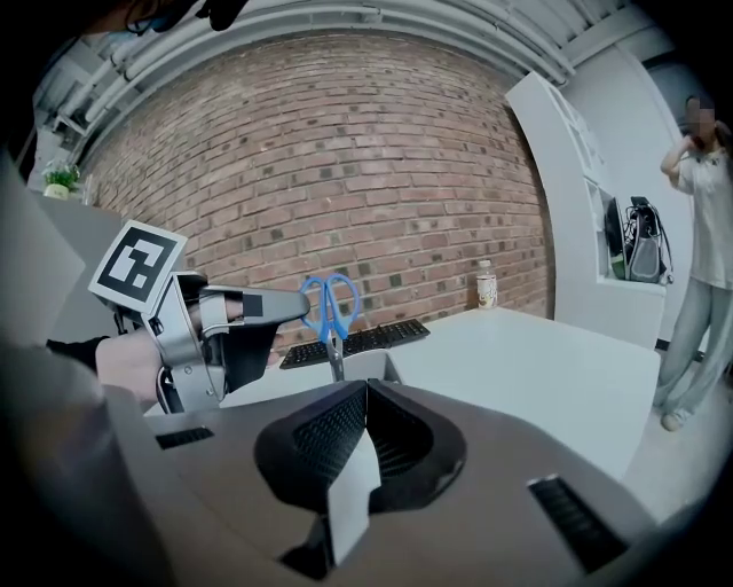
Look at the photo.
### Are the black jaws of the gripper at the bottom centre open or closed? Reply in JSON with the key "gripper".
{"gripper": "closed"}

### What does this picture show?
A wide-angle view from a gripper shows blue-handled scissors, a keyboard and a bottle around a white desk in front of a brick wall.

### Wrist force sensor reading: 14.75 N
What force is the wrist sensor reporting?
14.75 N

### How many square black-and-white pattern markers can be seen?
Just one

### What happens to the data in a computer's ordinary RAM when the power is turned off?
It is lost, because ordinary RAM needs power to hold its data.

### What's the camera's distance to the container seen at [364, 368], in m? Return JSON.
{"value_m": 0.288}

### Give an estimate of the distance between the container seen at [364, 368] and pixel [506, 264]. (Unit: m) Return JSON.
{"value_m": 0.793}

